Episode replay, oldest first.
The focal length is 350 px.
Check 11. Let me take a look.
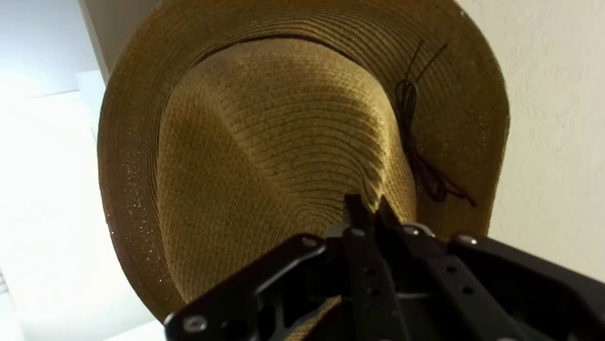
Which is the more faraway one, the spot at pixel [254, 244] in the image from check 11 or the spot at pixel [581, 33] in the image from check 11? The spot at pixel [581, 33] in the image from check 11.
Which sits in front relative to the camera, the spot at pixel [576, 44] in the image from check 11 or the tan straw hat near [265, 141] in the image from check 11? The tan straw hat near [265, 141] in the image from check 11.
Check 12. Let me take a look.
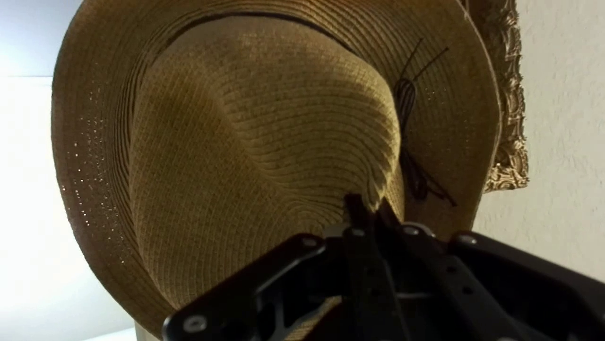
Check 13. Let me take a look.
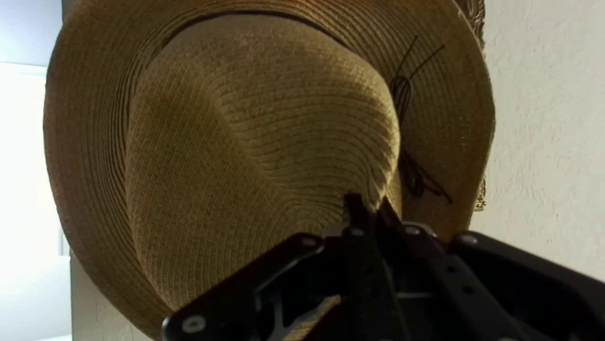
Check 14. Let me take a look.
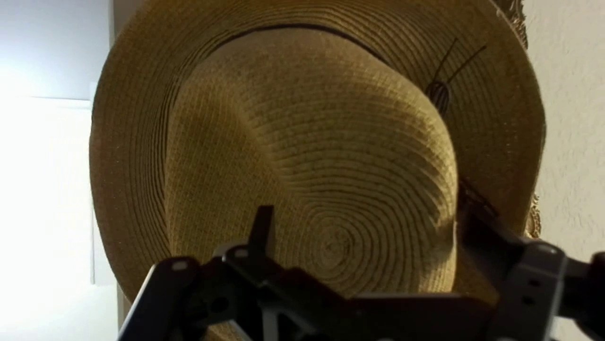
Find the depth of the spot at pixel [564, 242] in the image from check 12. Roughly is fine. About 508mm.
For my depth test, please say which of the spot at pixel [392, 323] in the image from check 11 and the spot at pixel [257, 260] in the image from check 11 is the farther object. The spot at pixel [257, 260] in the image from check 11.
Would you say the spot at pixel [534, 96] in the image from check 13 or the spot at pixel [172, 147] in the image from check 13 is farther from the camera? The spot at pixel [534, 96] in the image from check 13.
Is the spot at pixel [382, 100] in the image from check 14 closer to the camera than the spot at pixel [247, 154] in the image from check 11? Yes.
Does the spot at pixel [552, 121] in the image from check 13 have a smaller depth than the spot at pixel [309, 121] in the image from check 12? No.
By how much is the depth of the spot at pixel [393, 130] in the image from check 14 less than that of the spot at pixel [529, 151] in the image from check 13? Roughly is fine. 370mm.
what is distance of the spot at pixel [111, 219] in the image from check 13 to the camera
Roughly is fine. About 203mm.
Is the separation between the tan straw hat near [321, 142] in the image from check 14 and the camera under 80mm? No.
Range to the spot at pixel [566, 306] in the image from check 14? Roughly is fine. About 114mm.
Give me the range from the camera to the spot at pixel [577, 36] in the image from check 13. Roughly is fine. About 532mm.
